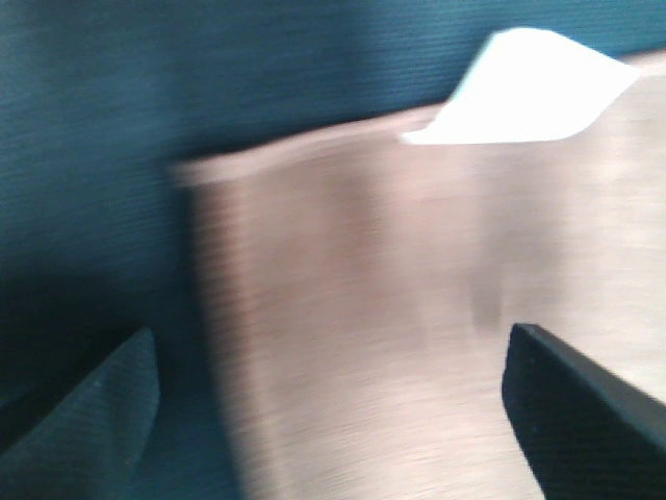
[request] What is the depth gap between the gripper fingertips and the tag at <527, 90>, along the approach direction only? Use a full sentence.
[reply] Projected onto the approach axis, the distance from the fingertips to the tag at <527, 90> comes to 2.1cm.
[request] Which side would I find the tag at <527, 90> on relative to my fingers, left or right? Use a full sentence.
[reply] Relative to the end effector, the tag at <527, 90> falls on the right.
